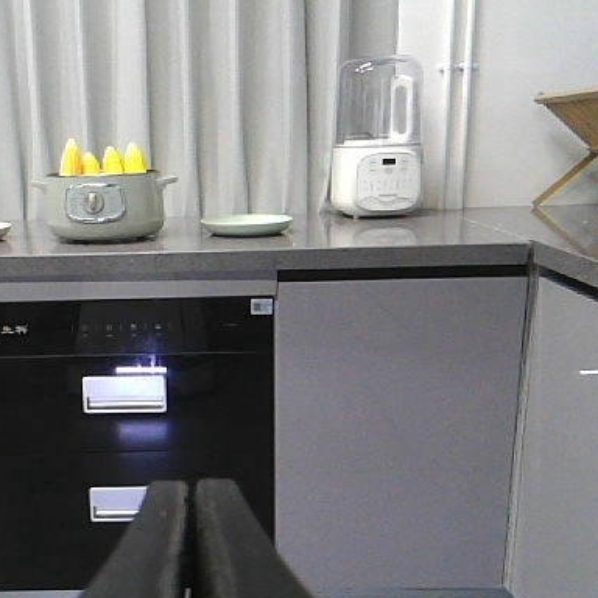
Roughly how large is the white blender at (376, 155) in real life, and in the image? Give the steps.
Physical size: about 37.0 cm
Edges: (376, 58), (376, 215)
Size in pixels = 215 - 58 = 157 px
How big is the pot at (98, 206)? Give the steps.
Physical size: about 23.7 cm
Edges: (45, 209), (162, 204)
Size in pixels = sqrt((162 - 45)^2 + (209 - 204)^2) = 117 px
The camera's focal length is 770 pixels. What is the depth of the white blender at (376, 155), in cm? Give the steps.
Depth = focal length * physical size / size in pixels = 770 * 37.0 / 157 = 181.5 cm
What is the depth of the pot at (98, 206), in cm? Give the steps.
Depth = focal length * physical size / size in pixels = 770 * 23.7 / 117 = 156.0 cm
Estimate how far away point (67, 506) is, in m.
1.599
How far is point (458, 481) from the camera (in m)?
1.558
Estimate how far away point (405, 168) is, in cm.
179.7
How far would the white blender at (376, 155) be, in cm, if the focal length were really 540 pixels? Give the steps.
Depth = focal length * physical size / size in pixels = 540 * 37.0 / 157 = 127.3 cm
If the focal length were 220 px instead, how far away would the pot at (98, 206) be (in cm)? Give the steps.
Depth = focal length * physical size / size in pixels = 220 * 23.7 / 117 = 44.6 cm
